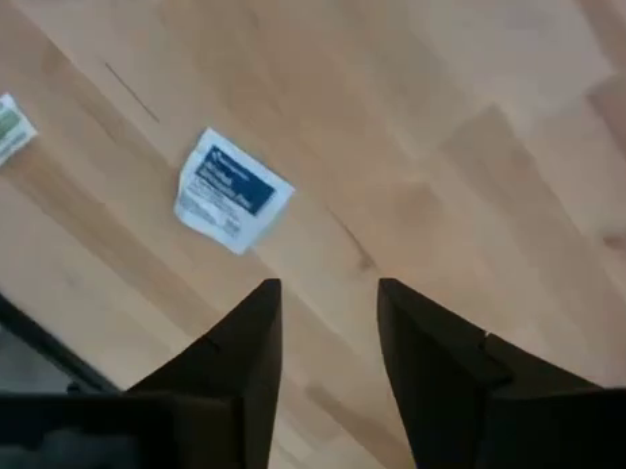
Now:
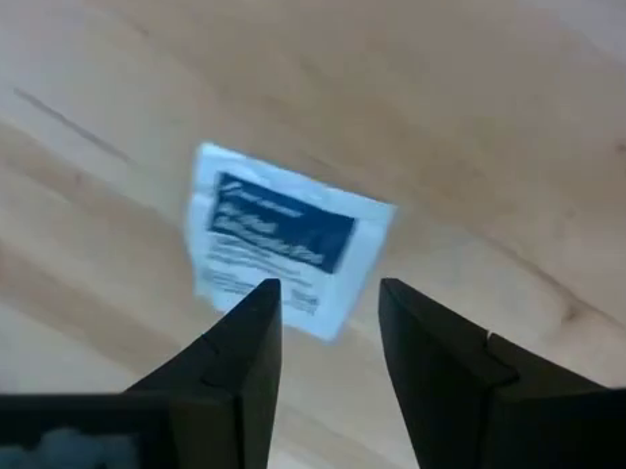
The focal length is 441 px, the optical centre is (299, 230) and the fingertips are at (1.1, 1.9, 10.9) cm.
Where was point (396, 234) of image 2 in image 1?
[292, 203]
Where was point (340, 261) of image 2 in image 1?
[260, 210]
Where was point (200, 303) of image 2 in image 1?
[169, 217]
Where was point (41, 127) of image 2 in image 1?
[109, 86]
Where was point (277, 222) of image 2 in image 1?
[233, 179]
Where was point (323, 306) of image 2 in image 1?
[241, 234]
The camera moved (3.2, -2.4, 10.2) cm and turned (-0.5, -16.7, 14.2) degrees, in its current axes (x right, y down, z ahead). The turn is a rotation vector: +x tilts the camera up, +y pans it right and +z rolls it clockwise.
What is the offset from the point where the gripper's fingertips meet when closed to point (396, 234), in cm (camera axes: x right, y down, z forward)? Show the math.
Match in image 1: (292, 203)
Lens distortion: small
Without the rotation = (292, 203) rotated by (0.5, 16.7, -14.2) degrees = (415, 184)
Disparity in y = 184 - 234 = -50 px
Pixels from centre = 184 - 230 = -46 px
Depth = (focal length * move down - pixels from centre * move ahead) / disparity = (441 * (-2.4) - (-46) * 10.2) / (-50) = (-1058.4 - (-469.2)) / (-50) = -589.2 / (-50) = 11.8 cm
Right of the camera = (x - centre x) * depth / focal length = (396 - 299) * 11.8 / 441 = 2.6 cm
Down from the camera = (y - centre y) * depth / focal length = (234 - 230) * 11.8 / 441 = 0.1 cm
Offset = (right, down, depth) - fingertips = (2.6, 0.1, 11.8) - (1.1, 1.9, 10.9) = (1.5, -1.8, 0.9) cm
Would closing now pinch that exact spot? maybe
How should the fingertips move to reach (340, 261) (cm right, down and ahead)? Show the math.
Match in image 1: (260, 210)
Lens distortion: small
Without the rotation = (260, 210) rotated by (0.5, 16.7, -14.2) degrees = (384, 200)
Disparity in y = 200 - 261 = -61 px
Pixels from centre = 200 - 230 = -30 px
Depth = (focal length * move down - pixels from centre * move ahead) / disparity = (441 * (-2.4) - (-30) * 10.2) / (-61) = (-1058.4 - (-306)) / (-61) = -752.4 / (-61) = 12.3 cm
Right of the camera = (x - centre x) * depth / focal length = (340 - 299) * 12.3 / 441 = 1.1 cm
Down from the camera = (y - centre y) * depth / focal length = (261 - 230) * 12.3 / 441 = 0.9 cm
Offset = (right, down, depth) - fingertips = (1.1, 0.9, 12.3) - (1.1, 1.9, 10.9) = (0.0, -1.0, 1.4) cm
Would closing now pinch that exact spot? no
